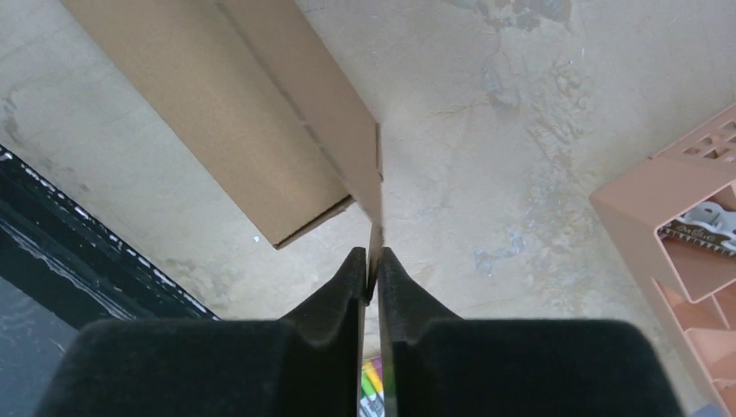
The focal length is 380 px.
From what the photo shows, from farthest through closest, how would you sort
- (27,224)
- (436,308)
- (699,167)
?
1. (27,224)
2. (699,167)
3. (436,308)

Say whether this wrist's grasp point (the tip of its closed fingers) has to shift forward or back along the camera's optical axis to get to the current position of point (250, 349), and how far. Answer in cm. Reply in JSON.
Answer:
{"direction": "back", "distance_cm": 11.7}

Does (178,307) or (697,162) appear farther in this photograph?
(178,307)

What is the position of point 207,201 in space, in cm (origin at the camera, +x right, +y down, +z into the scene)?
(-15.8, -1.3, 35.5)

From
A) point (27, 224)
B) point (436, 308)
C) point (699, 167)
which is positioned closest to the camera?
point (436, 308)

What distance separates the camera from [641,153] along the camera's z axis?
0.354 metres

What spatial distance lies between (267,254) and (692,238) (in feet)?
1.234

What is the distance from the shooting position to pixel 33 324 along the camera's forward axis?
1.257ft

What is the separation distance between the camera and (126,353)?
32 mm

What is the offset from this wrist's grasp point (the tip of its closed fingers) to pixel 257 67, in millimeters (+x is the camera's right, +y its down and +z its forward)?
(-47, -77, 7)

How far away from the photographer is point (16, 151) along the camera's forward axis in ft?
1.097

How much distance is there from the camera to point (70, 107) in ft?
1.062

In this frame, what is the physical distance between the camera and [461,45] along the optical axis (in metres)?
0.318

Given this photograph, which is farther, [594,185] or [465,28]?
[594,185]

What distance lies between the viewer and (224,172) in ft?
0.551

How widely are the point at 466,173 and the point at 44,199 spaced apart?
39.5cm

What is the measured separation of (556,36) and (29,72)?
446 mm

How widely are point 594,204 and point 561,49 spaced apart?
0.487 ft

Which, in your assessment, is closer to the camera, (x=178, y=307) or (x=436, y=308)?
(x=436, y=308)

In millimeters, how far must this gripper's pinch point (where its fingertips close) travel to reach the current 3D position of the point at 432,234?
232

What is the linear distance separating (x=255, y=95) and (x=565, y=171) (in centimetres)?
30.5

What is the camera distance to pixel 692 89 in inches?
13.22

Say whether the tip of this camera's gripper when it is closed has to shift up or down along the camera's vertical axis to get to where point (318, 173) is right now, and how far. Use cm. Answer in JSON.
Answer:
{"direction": "up", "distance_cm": 3.4}

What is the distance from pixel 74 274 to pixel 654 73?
0.579 meters

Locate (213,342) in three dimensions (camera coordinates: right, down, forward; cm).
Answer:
(-1.4, 1.1, 3.3)

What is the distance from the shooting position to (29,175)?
0.341 metres

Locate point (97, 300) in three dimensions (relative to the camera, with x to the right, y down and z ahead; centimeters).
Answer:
(-28.2, 8.7, 37.9)
